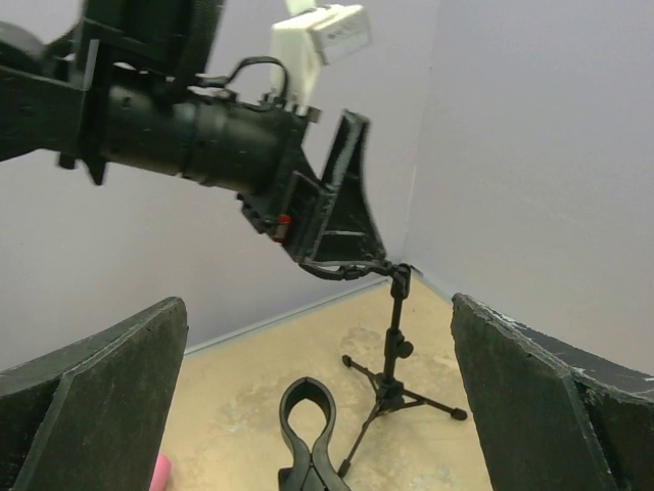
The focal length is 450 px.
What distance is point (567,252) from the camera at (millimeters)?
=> Approximately 638 mm.
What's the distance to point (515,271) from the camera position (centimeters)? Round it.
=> Its depth is about 73 cm.
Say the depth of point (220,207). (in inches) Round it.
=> Its depth is about 27 in.
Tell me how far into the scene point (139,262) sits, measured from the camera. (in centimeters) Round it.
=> Maybe 66 cm.
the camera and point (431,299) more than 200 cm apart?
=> no
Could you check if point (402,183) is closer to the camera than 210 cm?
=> yes
